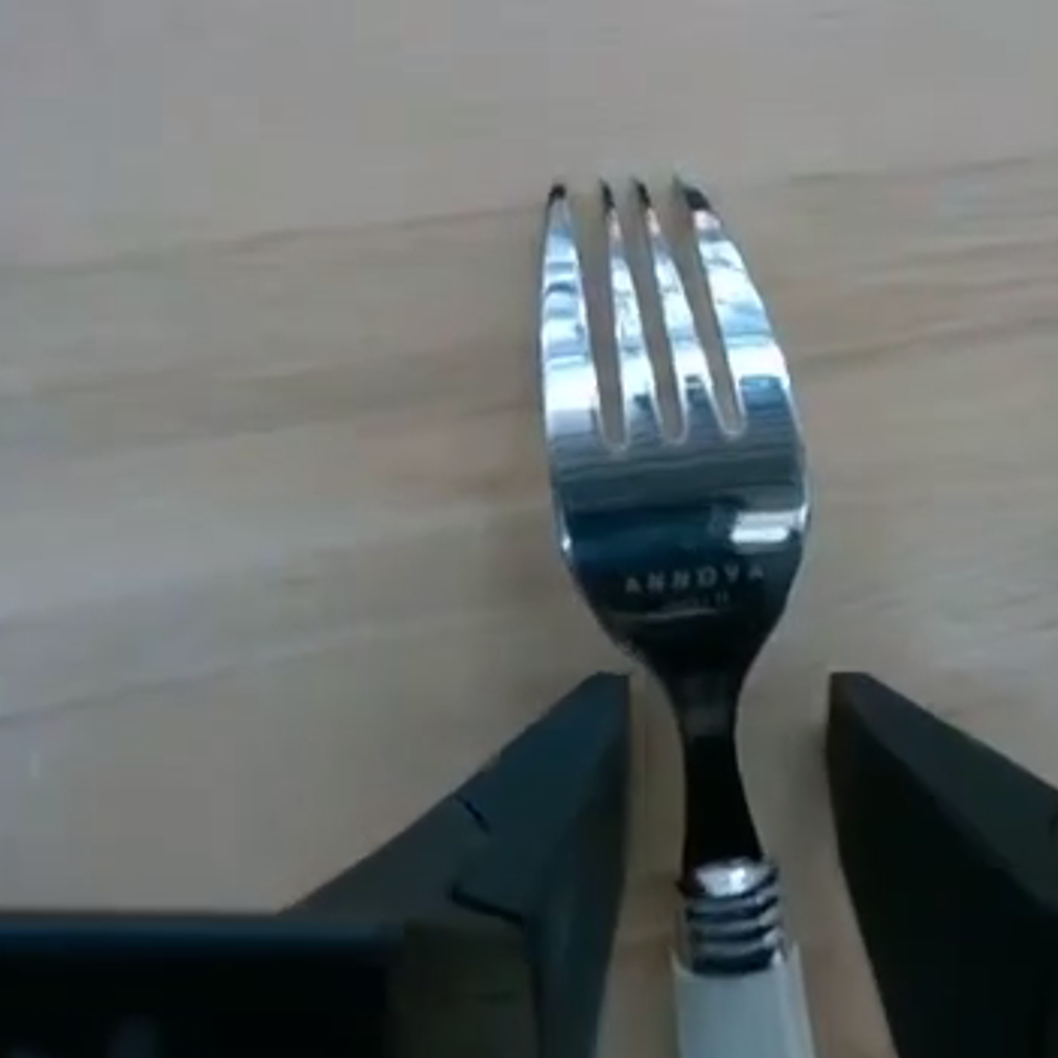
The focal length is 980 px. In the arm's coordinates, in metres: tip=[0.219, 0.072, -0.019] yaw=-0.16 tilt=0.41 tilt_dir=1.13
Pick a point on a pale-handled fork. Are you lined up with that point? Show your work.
Pale-handled fork: pixel (676, 486)
Going straight down, the gripper lands at: (741, 720)
Error right in the picture ≈ -0.011 m
Error up in the picture ≈ 0.023 m
Picture right, in the arm's axes = (cos(yaw), sin(yaw)) = (cos(-0.16), sin(-0.16)) = (0.987, -0.159)
Picture up, in the arm's axes = (-sin(yaw), cos(yaw)) = (0.159, 0.987)
Move = error right * picture right + error up * picture up = -0.011 * (0.987, -0.159) + 0.023 * (0.159, 0.987) = (-0.007, 0.024) m
New position = tip + move = (0.219, 0.072) + (-0.007, 0.024) = (0.212, 0.096) m
Length of the move = sqrt((-0.007)^2 + 0.024^2) = 0.025 m
Lined up (within 0.02 m)? 0.025 >= 0.02, so no
